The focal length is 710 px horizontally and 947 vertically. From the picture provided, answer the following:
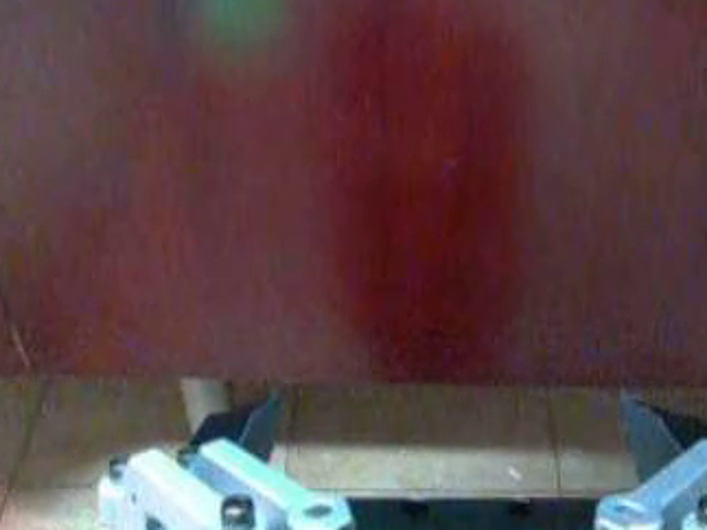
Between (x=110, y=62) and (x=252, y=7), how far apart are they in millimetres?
104

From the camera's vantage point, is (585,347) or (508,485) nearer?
(585,347)

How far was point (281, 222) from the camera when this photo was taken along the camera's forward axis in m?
0.544

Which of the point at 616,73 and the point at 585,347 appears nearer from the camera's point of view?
the point at 616,73

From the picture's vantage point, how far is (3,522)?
82.2 centimetres

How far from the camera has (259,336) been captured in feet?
2.007

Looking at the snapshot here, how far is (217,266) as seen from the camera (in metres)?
0.573

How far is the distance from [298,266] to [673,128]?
288 millimetres

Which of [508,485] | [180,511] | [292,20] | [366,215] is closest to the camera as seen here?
[180,511]

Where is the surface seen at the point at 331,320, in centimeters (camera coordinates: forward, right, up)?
(59.6, -1.6, -3.4)

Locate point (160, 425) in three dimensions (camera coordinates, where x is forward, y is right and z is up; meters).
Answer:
(0.875, -0.224, -0.140)

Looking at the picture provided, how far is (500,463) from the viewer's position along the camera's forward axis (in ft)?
2.655

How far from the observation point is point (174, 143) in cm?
51.1

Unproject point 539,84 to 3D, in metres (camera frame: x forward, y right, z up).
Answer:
(0.462, 0.125, 0.090)

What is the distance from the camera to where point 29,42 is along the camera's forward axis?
47.6 centimetres

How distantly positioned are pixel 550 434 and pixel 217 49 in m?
0.536

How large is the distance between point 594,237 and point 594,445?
34.0cm

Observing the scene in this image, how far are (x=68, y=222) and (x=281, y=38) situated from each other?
0.213m

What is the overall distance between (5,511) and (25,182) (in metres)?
0.403

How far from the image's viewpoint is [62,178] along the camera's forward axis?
1.760ft

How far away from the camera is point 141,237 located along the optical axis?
1.841 ft

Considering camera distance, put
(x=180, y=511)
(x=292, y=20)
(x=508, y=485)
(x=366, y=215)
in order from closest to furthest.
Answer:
(x=180, y=511), (x=292, y=20), (x=366, y=215), (x=508, y=485)

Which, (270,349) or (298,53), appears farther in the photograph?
(270,349)
